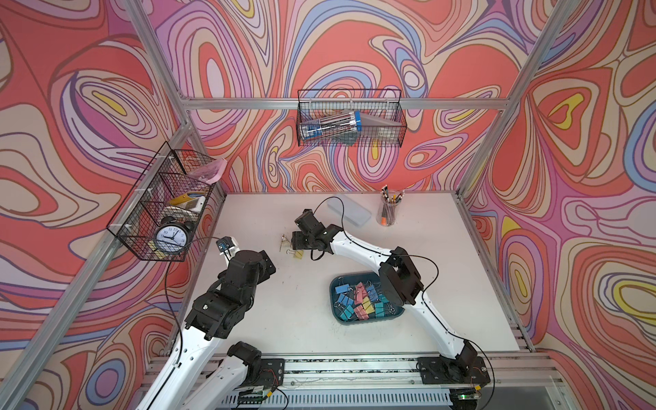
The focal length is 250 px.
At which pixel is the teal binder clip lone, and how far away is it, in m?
(347, 313), 0.841 m
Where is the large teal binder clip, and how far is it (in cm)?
(378, 308), 85.7 cm
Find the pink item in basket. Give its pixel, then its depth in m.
(210, 172), 0.789 m
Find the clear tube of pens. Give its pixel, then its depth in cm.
(351, 120), 79.8 cm
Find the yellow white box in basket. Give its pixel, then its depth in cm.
(194, 200), 75.9 cm
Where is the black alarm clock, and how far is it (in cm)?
(171, 236), 68.8 cm
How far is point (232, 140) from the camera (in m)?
1.045
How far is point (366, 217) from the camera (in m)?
1.106
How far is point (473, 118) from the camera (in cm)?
98.4
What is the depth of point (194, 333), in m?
0.446
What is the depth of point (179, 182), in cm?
78.4
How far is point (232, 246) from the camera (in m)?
0.607
